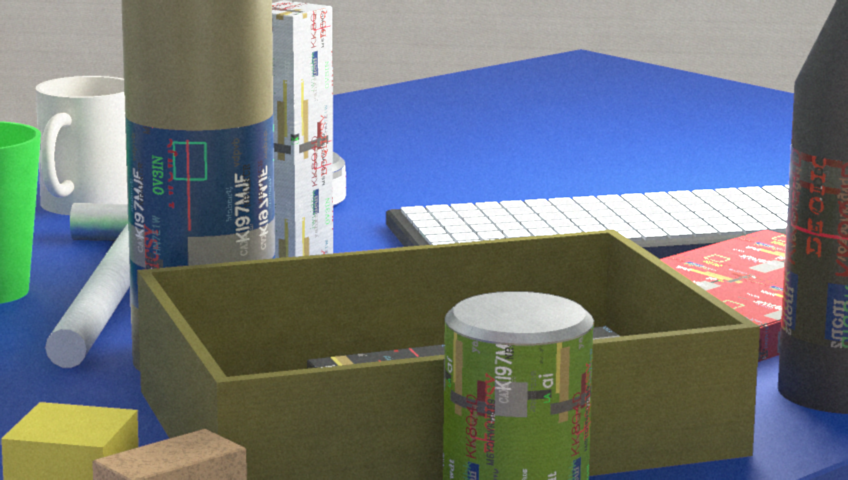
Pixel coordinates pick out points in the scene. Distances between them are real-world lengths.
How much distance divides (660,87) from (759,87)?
9.6 cm

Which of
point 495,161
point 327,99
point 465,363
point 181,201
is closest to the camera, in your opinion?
point 465,363

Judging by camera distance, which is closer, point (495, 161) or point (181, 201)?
point (181, 201)

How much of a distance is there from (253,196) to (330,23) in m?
0.204

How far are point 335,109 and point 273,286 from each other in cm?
73.1

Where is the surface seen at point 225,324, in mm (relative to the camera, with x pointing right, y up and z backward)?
(-117, -50, -1309)

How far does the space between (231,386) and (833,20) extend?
40.6 centimetres

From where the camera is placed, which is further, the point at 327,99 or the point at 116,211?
the point at 116,211

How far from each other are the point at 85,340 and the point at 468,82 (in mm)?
865

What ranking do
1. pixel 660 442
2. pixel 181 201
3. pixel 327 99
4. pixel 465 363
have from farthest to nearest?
pixel 327 99, pixel 181 201, pixel 660 442, pixel 465 363

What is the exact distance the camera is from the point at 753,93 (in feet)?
6.914

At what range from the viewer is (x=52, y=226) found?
5.409 feet

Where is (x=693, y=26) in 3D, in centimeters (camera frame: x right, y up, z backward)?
(51.5, 40.8, -424.7)

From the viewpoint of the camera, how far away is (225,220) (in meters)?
1.301

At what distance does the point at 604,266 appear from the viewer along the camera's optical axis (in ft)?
4.523

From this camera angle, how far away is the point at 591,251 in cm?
137.3

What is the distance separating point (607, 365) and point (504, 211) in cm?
46.9

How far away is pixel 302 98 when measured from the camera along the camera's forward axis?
1458 millimetres

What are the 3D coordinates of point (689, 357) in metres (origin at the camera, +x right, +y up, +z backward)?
(0.142, -0.063, -1.190)

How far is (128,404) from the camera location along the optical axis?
50.77 inches

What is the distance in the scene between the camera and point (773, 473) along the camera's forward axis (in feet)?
3.924

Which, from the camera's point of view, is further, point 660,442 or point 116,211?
point 116,211

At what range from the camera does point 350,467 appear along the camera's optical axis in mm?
1144
